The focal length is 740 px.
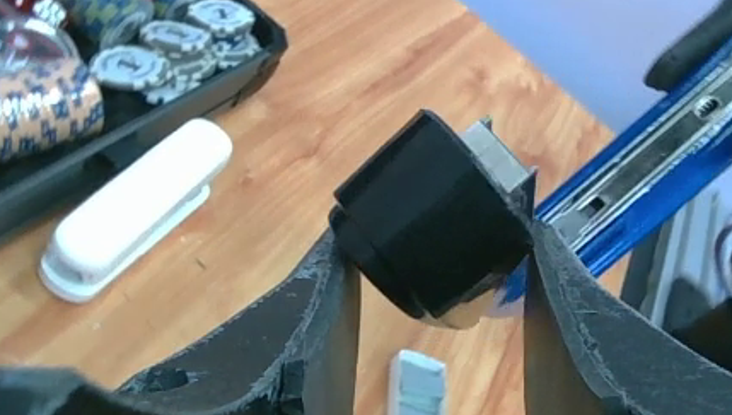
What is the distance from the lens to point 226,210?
0.43m

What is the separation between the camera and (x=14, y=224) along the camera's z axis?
0.34m

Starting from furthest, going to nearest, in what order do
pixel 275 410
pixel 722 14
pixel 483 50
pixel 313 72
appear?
1. pixel 483 50
2. pixel 313 72
3. pixel 722 14
4. pixel 275 410

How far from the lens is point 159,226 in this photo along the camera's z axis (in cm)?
36.6

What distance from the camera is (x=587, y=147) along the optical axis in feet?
2.33

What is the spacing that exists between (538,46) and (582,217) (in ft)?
2.00

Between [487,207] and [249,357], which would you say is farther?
[487,207]

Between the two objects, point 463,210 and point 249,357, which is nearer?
point 249,357

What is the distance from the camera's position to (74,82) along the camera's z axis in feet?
1.15

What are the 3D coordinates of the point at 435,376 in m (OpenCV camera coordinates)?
(0.040, 0.093, 0.415)

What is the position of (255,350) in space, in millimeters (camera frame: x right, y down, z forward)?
(-12, 16, 87)

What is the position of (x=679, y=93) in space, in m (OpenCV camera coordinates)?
(0.110, -0.040, 0.245)

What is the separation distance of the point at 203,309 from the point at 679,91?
253 millimetres

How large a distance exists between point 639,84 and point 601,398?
774 mm

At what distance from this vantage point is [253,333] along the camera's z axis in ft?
0.30

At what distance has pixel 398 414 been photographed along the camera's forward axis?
389mm

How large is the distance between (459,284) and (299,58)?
0.46 meters

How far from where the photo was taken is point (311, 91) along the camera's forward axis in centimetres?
54.0

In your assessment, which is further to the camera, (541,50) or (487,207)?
(541,50)

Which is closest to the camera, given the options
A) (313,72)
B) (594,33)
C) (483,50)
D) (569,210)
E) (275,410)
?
(275,410)

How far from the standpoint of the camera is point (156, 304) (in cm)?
37.4

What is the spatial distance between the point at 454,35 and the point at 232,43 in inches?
11.99

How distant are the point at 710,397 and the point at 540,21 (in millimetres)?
780
